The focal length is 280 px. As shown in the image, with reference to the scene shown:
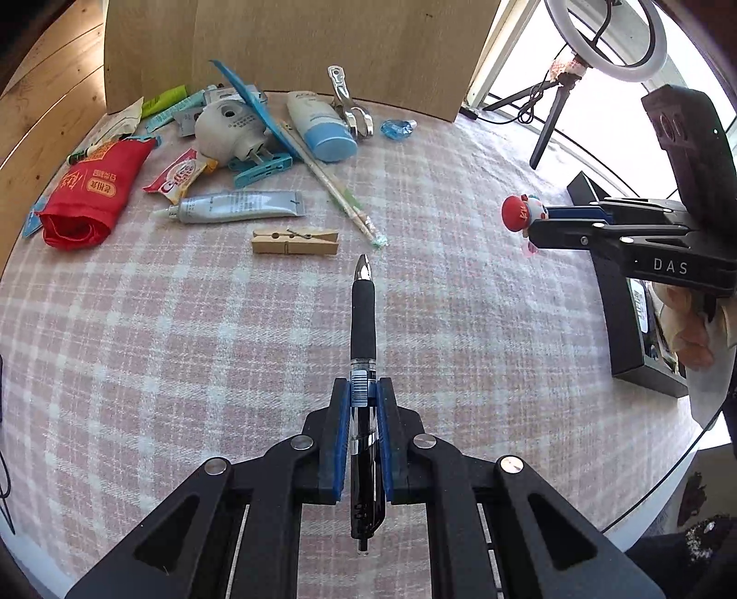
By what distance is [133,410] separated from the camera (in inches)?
4.76

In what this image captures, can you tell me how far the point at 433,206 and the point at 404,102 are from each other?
198 mm

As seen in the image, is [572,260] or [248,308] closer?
[248,308]

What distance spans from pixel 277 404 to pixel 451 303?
135 mm

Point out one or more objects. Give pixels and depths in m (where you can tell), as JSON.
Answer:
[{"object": "black pen", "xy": [363, 317], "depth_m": 0.128}, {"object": "wooden clothespin", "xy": [295, 241], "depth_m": 0.176}, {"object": "black container", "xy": [621, 300]}]

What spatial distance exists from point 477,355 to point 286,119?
0.298 m

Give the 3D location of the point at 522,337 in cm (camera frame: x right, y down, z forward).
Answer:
(12.7, 2.0, 20.3)

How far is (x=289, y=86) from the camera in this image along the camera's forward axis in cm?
27.1

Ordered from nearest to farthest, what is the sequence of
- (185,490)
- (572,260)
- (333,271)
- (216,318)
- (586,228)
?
(185,490) → (586,228) → (216,318) → (333,271) → (572,260)

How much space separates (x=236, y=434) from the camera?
0.135m

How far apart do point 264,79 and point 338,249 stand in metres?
0.284

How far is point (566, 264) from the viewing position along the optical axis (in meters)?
0.259

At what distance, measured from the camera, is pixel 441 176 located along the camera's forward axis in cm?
25.9

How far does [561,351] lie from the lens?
0.685 ft

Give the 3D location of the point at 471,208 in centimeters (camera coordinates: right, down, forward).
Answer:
(10.5, -10.2, 24.9)

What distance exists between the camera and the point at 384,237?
208 mm

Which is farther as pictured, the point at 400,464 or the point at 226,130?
the point at 226,130

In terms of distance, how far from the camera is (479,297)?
207 millimetres
